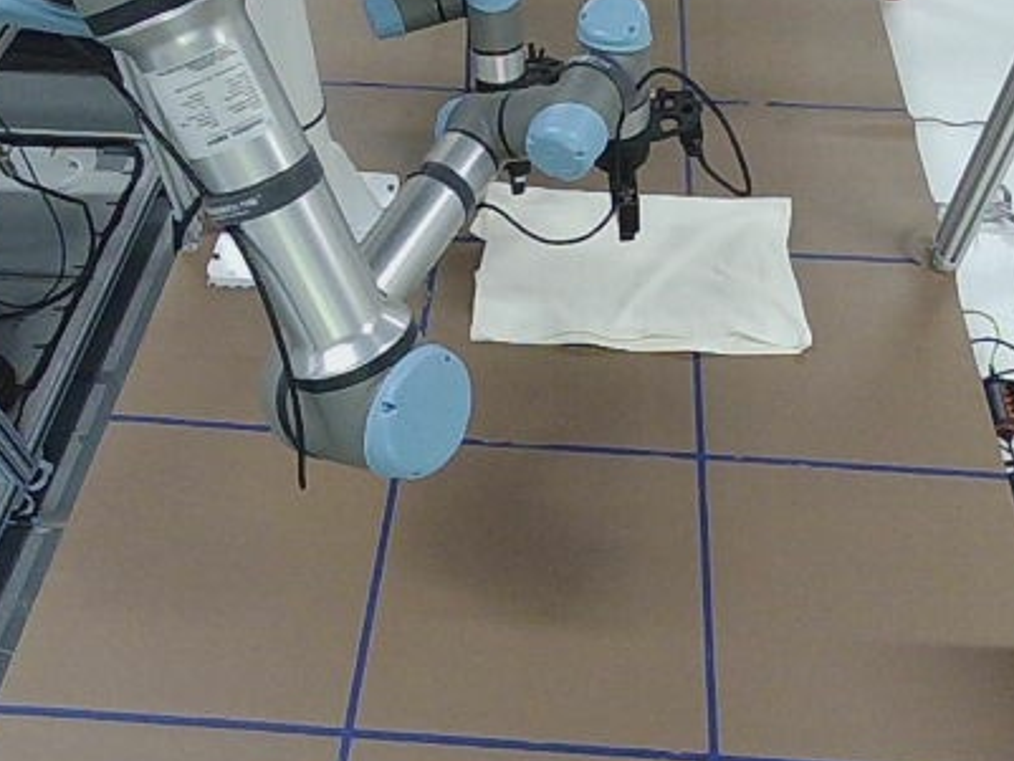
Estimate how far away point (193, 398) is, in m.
1.287
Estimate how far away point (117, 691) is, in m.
1.044
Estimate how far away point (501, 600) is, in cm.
111.3
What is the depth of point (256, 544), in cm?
115.3
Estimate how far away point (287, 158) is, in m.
0.675
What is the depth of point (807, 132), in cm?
163.6
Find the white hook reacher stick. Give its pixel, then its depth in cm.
(1005, 206), 165.8 cm
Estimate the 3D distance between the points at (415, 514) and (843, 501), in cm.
54.4
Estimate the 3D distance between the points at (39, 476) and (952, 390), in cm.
194.3
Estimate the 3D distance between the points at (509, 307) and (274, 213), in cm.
70.9
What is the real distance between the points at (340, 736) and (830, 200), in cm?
113.5
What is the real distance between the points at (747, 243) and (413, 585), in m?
0.751
